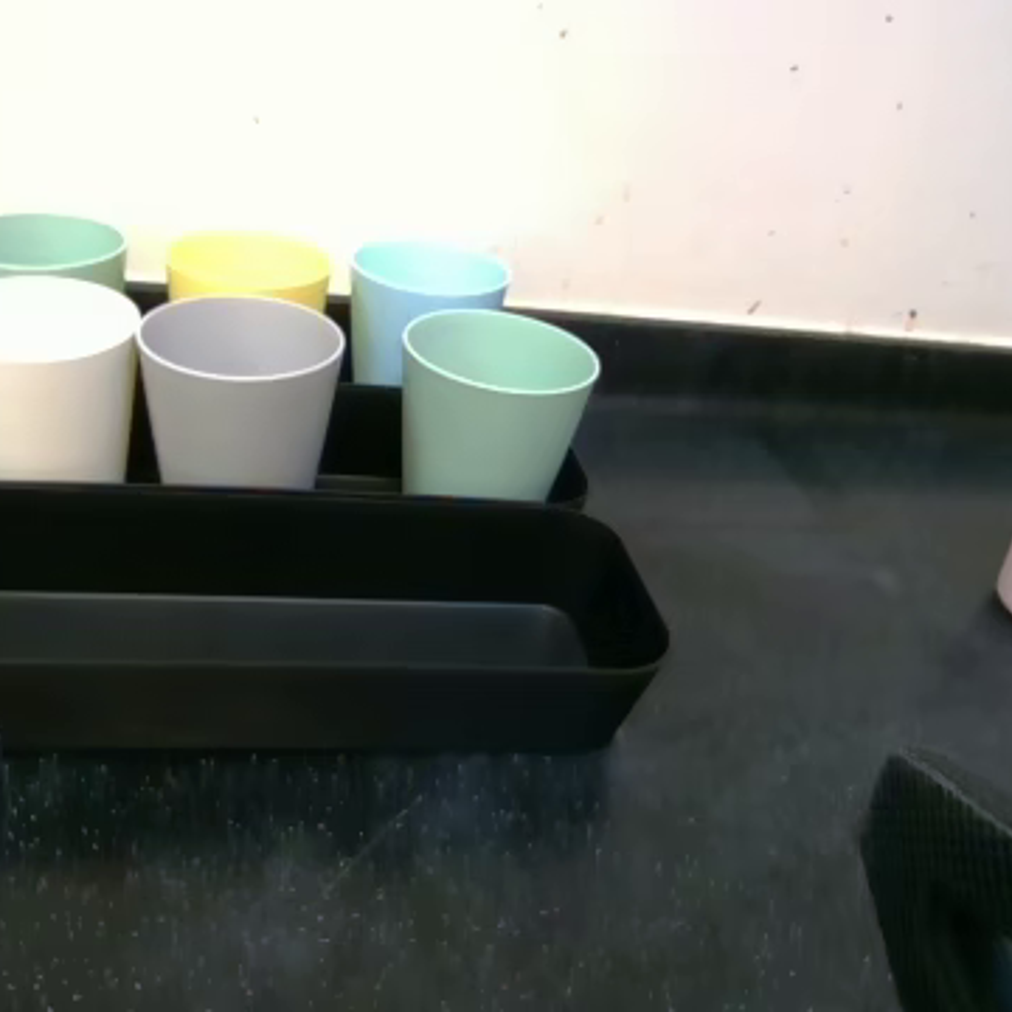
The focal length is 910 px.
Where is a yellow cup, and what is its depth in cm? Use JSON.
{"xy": [223, 262], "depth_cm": 41.0}
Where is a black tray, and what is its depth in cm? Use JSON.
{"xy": [136, 619], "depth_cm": 32.9}
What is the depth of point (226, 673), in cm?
25.6
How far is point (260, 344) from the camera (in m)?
0.36
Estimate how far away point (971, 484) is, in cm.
49.0
